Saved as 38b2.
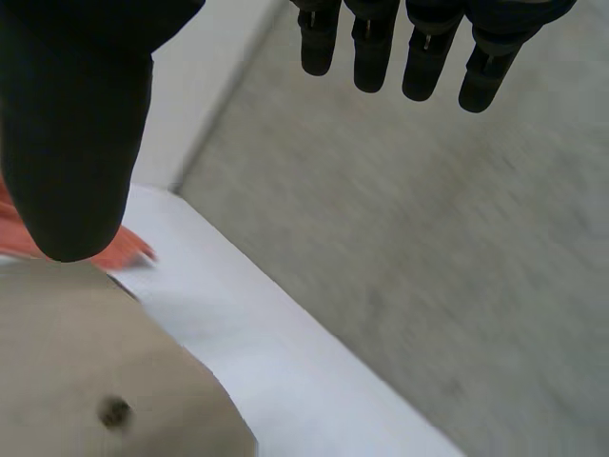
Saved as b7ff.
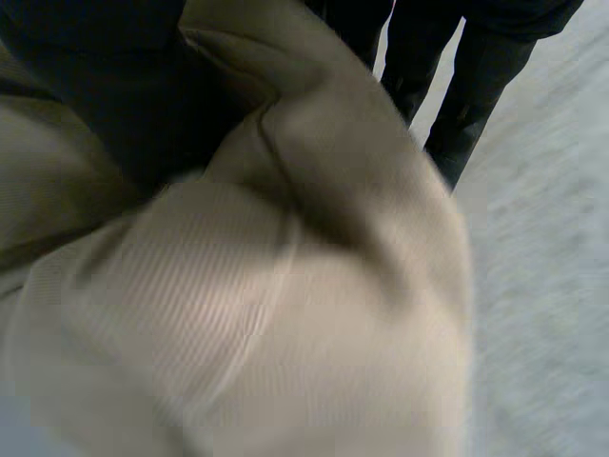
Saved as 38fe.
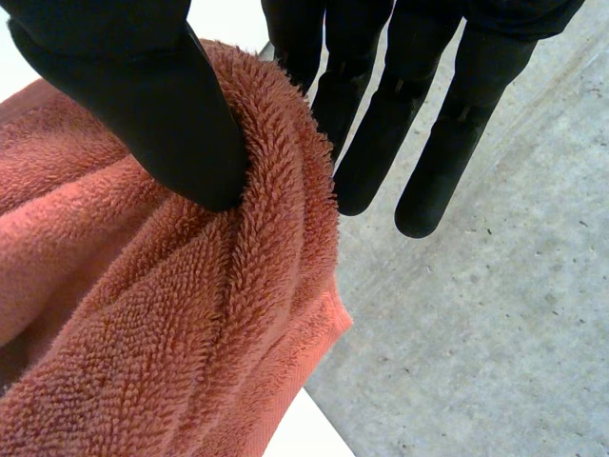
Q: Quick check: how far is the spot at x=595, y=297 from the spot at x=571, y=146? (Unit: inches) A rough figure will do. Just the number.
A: 9
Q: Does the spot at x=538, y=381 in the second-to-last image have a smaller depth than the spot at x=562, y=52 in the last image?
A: yes
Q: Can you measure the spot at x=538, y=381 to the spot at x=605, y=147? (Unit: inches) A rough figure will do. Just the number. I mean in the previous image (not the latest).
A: 14
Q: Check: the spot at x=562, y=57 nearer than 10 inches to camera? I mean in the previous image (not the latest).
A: no
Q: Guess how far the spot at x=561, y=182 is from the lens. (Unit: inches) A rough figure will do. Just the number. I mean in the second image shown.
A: 22
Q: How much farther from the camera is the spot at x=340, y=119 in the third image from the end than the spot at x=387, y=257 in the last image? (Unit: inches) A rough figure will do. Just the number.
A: 4
